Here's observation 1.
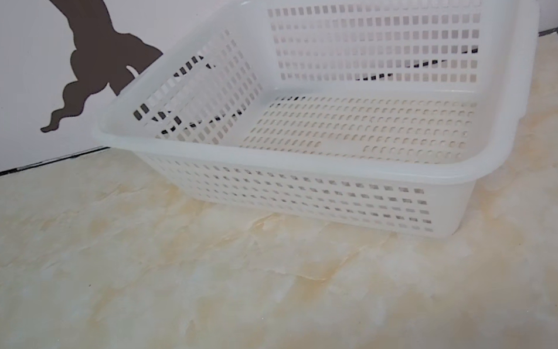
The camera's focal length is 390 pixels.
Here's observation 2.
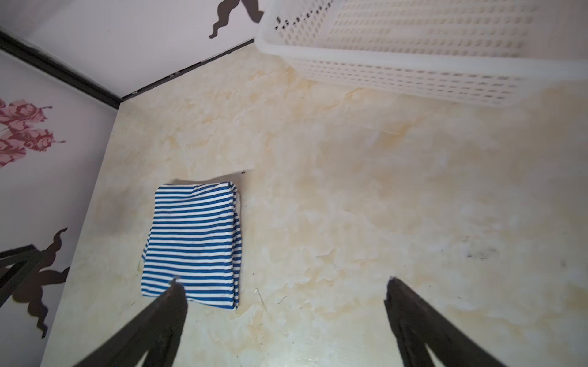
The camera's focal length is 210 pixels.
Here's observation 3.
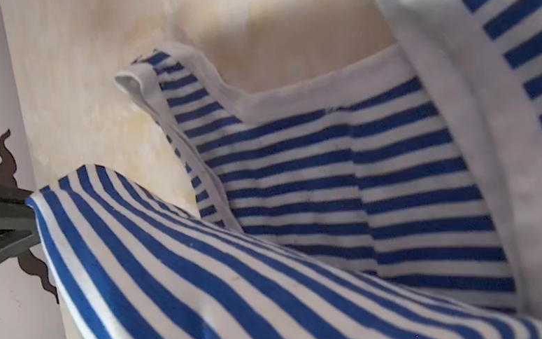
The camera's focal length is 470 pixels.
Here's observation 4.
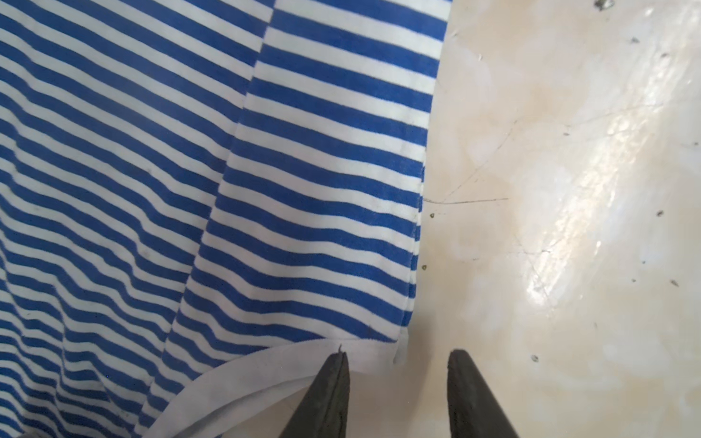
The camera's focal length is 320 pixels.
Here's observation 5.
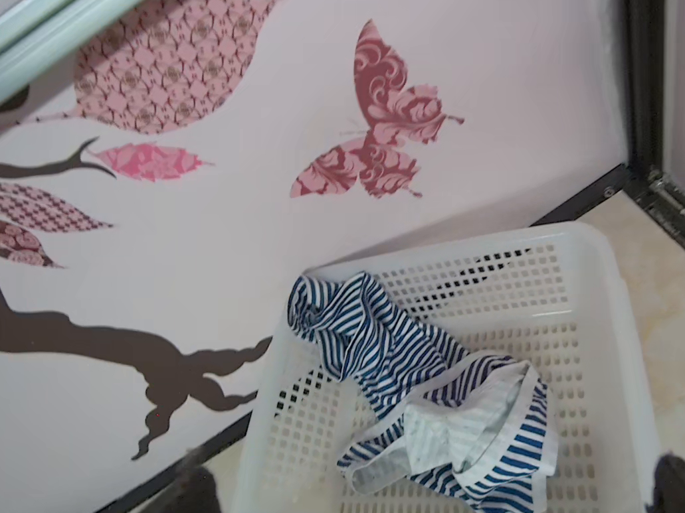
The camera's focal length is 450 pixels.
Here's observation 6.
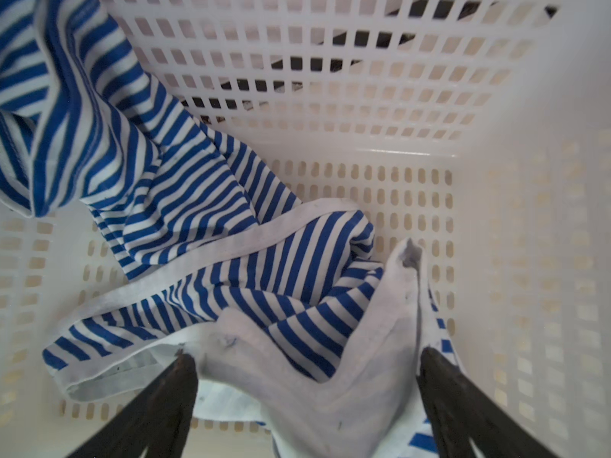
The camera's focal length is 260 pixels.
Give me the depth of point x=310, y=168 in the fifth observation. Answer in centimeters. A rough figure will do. 44 centimetres
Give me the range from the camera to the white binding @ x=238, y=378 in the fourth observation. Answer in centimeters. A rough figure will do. 13 centimetres
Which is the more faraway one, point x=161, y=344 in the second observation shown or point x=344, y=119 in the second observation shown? point x=344, y=119 in the second observation shown
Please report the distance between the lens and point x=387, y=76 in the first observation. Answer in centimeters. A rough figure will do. 46 centimetres
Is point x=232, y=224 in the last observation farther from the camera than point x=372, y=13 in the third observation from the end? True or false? true
